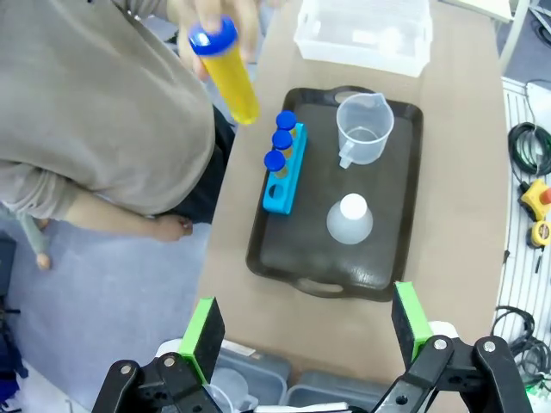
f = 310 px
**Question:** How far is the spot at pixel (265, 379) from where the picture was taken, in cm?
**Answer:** Maybe 54.3 cm.

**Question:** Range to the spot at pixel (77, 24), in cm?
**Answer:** About 31.9 cm from the camera.

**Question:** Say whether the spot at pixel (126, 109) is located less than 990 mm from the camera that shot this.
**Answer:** yes

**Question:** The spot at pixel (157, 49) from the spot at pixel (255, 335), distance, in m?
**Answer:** About 0.583 m.

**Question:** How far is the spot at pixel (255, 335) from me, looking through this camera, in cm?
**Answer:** Roughly 57.1 cm from the viewpoint.

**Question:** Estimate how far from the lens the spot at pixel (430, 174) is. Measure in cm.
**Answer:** About 56.5 cm from the camera.

